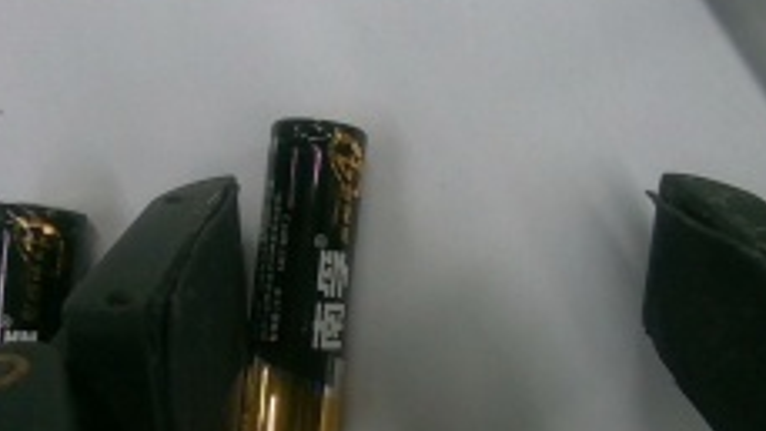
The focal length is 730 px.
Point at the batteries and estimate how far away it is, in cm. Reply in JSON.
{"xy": [302, 295], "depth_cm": 10.0}
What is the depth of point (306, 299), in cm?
10.0
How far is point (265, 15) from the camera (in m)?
0.115
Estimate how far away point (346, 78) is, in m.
0.114
